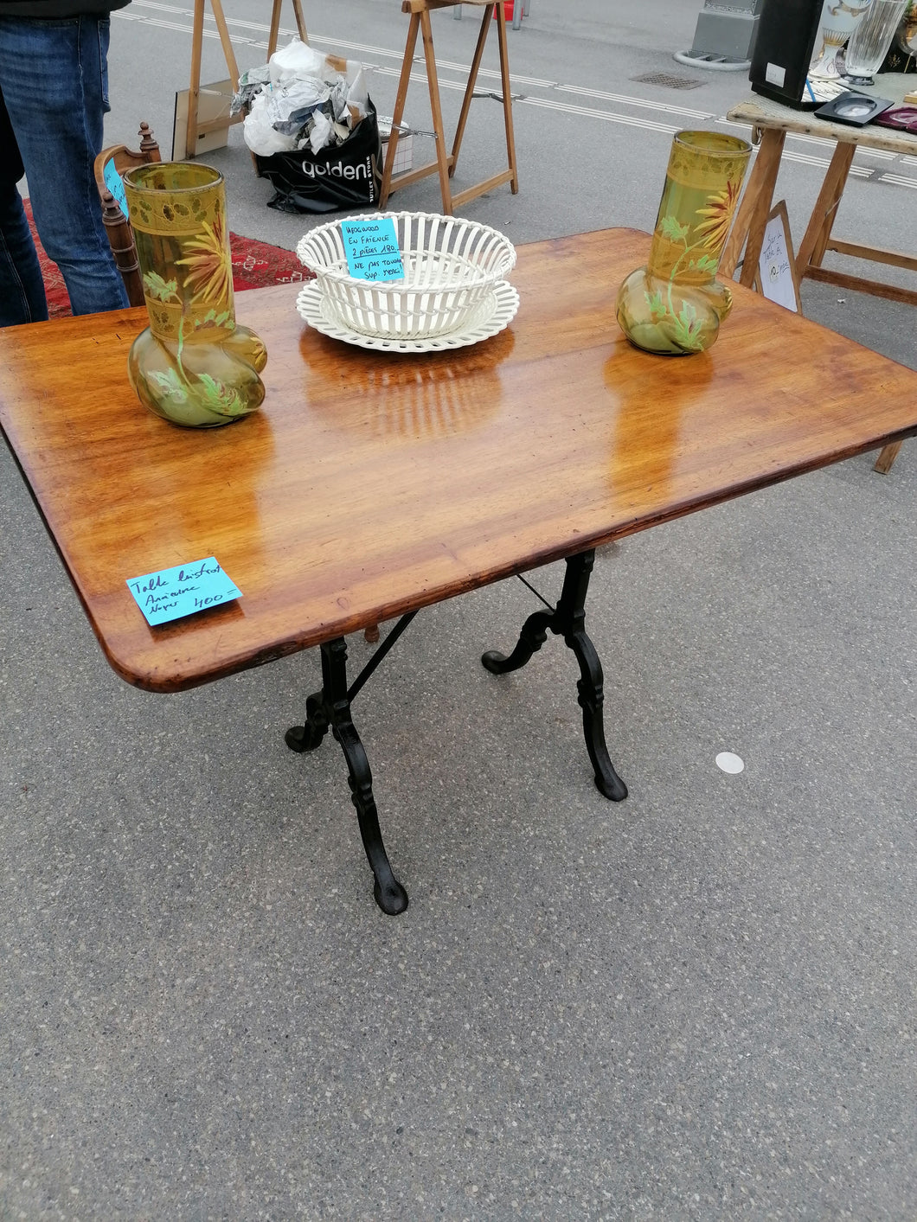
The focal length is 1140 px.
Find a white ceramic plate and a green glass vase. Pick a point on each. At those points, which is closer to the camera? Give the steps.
White ceramic plate: pixel (470, 334), depth ≈ 144.1 cm
Green glass vase: pixel (189, 301), depth ≈ 119.6 cm
Depths: 119.6 < 144.1
Answer: green glass vase
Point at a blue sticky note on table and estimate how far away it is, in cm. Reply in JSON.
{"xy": [182, 591], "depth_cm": 106.5}
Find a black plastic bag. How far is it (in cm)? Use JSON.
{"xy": [328, 172], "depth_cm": 339.4}
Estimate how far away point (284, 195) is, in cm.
348.1
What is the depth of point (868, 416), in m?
1.371
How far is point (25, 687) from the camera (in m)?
1.774
